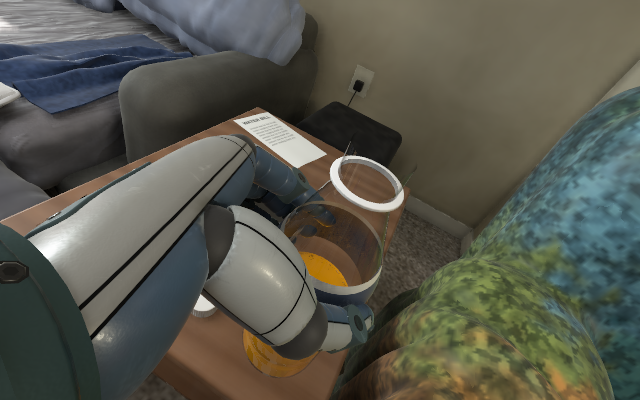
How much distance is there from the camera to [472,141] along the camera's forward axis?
127.2cm

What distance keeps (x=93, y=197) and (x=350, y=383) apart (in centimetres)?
47.8

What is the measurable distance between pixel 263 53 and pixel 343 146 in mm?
417

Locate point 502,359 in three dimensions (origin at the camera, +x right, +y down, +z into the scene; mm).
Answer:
(176, 154, 280)

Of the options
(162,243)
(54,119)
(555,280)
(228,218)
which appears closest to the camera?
(162,243)

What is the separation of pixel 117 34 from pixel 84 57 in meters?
0.285

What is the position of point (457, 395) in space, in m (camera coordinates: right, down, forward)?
(0.125, 0.178, 0.264)

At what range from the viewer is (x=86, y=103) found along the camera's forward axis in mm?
719

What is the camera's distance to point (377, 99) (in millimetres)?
1354

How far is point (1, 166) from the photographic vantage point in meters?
0.570

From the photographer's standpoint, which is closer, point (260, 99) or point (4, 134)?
point (4, 134)

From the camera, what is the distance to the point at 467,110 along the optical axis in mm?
1220

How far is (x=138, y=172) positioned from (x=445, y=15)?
52.27 inches

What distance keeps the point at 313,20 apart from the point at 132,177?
1355mm

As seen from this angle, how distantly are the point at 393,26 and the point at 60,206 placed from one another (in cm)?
124.9

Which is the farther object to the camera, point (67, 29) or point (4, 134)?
point (67, 29)

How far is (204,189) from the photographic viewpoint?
8.3 cm

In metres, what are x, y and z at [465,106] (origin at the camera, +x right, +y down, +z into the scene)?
(0.609, -0.392, 1.215)

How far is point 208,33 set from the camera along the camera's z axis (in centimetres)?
95.3

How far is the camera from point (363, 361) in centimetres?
48.8

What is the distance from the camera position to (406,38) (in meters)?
1.183

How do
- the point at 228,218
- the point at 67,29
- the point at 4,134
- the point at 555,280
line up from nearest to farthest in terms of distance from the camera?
the point at 228,218
the point at 555,280
the point at 4,134
the point at 67,29
